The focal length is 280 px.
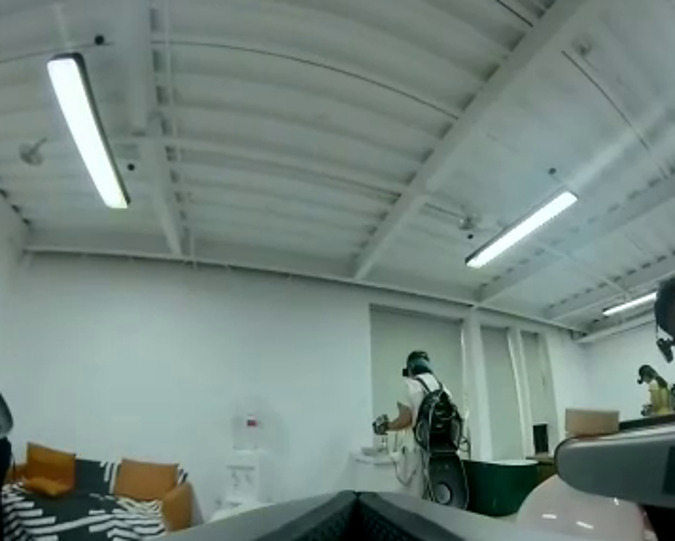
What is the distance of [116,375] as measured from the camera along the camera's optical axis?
2.117 metres

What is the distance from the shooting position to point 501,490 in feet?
6.672

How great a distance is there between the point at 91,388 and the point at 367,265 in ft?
9.482

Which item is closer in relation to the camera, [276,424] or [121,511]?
[121,511]

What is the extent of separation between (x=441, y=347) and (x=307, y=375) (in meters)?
1.851

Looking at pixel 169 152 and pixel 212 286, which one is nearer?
pixel 169 152

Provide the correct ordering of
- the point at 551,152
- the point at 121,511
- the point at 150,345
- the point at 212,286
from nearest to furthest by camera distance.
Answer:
the point at 121,511 → the point at 551,152 → the point at 150,345 → the point at 212,286

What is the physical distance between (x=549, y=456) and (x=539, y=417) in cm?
95.6

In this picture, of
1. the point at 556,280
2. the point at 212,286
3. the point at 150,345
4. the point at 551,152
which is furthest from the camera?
the point at 556,280

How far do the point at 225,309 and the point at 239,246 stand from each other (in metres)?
0.658

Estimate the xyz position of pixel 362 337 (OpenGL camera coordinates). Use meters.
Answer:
(0.272, -0.736, -3.094)

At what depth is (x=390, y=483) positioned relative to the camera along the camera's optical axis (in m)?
1.914

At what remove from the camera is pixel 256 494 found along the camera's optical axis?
1.687m

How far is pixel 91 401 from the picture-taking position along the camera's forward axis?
1923 millimetres

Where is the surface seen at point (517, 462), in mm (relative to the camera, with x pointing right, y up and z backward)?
(2025, -2020, -2321)

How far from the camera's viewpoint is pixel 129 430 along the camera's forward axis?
6.289 feet

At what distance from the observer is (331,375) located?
9.041ft

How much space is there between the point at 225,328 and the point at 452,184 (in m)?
2.387

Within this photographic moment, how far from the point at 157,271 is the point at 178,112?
5.426 feet

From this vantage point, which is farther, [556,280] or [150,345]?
[556,280]

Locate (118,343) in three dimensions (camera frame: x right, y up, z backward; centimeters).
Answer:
(-205.6, -55.7, -226.6)

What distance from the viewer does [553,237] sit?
262.6 centimetres

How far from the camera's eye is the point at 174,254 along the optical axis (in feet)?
8.830
